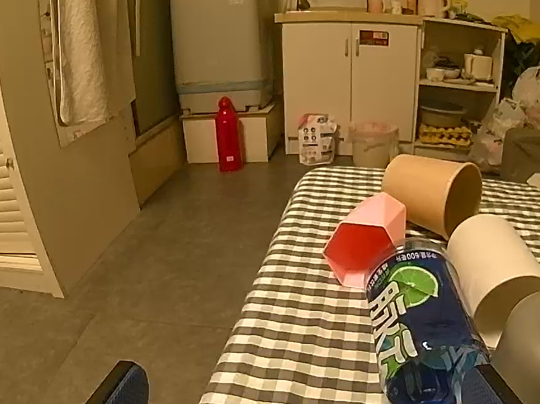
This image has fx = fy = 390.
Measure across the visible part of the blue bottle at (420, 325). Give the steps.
Actual span ≈ 5.8 cm
Endpoints: (374, 345), (464, 308)
Apparent span = √((464 - 374)² + (345 - 308)²) = 97 px
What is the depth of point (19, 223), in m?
1.00
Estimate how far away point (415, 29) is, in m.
1.69
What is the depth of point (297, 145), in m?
2.10
